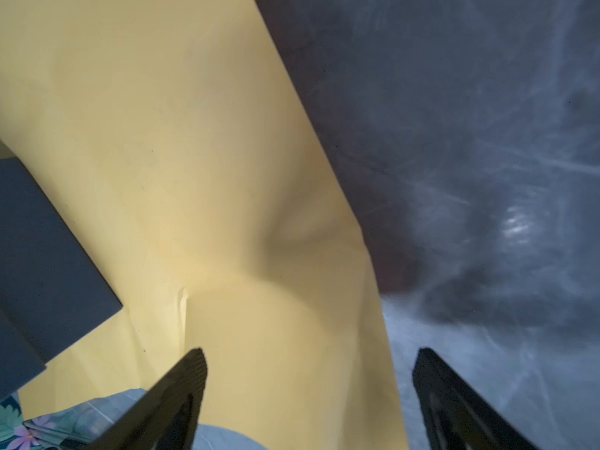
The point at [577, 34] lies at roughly 6 centimetres from the camera.
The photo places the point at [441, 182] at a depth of 8 centimetres.
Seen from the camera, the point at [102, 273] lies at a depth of 19 centimetres.
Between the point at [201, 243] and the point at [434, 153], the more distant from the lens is the point at [201, 243].
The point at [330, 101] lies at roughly 9 centimetres from the camera.
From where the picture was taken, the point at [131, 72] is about 11 centimetres away.
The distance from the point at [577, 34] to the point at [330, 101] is 6 centimetres.
